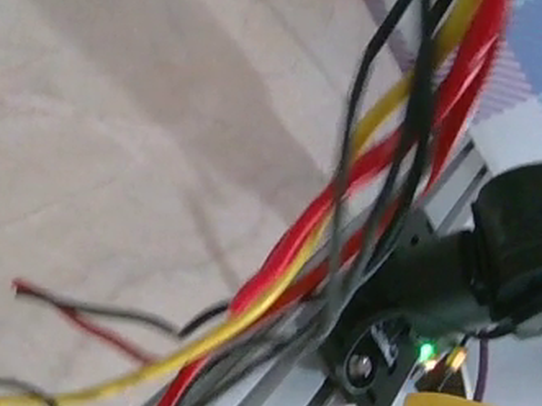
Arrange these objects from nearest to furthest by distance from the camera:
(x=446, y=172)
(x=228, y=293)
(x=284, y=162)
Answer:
(x=228, y=293) < (x=284, y=162) < (x=446, y=172)

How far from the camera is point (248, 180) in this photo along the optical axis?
381 millimetres

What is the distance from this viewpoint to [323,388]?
1.203 feet

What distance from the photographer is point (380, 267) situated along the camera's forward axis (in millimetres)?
428

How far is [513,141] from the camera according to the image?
69.9cm

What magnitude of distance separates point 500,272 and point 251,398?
150 millimetres

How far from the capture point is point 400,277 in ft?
1.348

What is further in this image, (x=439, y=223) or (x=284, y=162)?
(x=439, y=223)

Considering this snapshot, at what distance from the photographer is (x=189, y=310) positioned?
1.007 feet

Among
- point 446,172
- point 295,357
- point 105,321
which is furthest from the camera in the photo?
point 446,172

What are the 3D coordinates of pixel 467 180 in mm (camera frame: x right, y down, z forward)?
(191, -22, 659)

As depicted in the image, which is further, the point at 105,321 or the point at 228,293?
the point at 228,293

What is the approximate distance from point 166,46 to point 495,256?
0.218 m

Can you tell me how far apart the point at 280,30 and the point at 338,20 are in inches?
4.11

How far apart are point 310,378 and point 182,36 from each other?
0.211 metres

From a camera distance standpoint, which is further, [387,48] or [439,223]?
[387,48]

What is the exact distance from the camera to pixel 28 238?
9.92 inches

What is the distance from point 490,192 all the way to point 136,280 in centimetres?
21.5

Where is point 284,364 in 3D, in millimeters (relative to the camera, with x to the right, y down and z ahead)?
(6, 86, 348)

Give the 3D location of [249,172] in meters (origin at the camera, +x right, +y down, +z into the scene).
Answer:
(-0.013, -0.018, 0.385)

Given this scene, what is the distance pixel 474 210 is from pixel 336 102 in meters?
0.145

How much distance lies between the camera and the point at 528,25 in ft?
2.146

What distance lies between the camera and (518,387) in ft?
1.873
